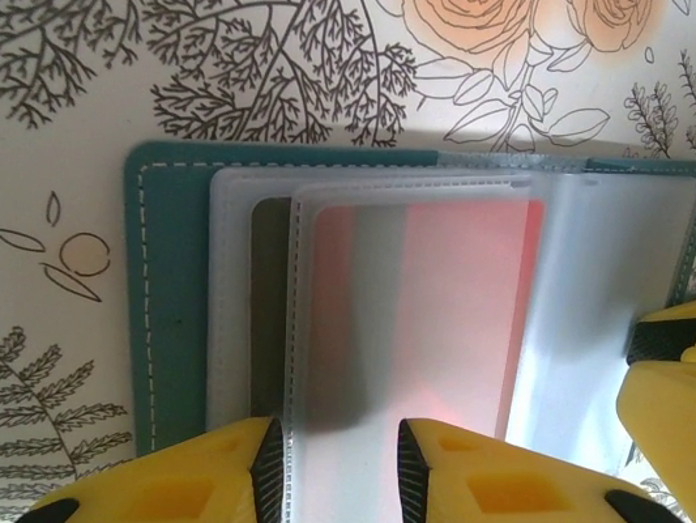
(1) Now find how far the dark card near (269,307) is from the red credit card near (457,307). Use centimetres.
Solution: roughly 4.2 cm
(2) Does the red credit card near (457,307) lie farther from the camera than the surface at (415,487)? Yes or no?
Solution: yes
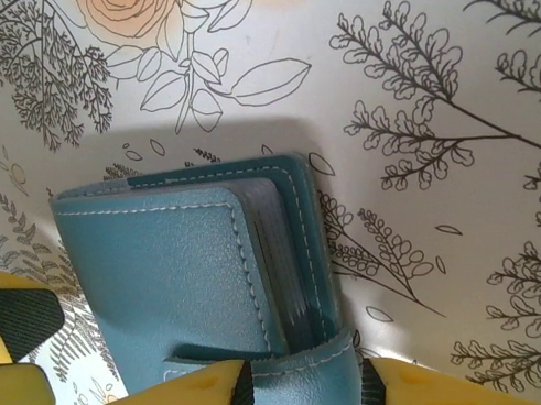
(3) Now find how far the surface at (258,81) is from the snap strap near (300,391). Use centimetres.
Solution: roughly 6.8 cm
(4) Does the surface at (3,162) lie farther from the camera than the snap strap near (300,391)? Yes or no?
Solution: yes
